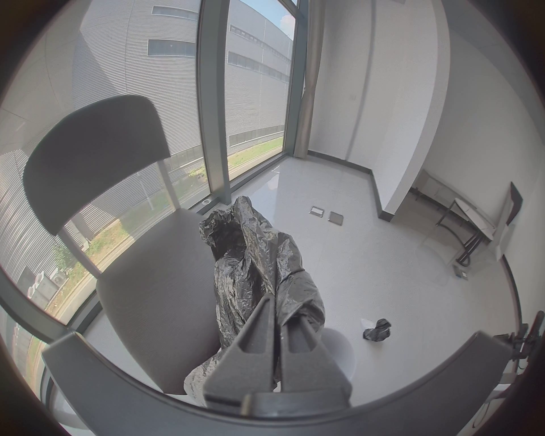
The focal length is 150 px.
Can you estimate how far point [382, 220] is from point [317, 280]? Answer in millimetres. 629 millimetres.
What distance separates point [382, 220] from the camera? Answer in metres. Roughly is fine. 0.85 metres.
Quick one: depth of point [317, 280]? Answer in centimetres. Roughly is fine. 63 centimetres.
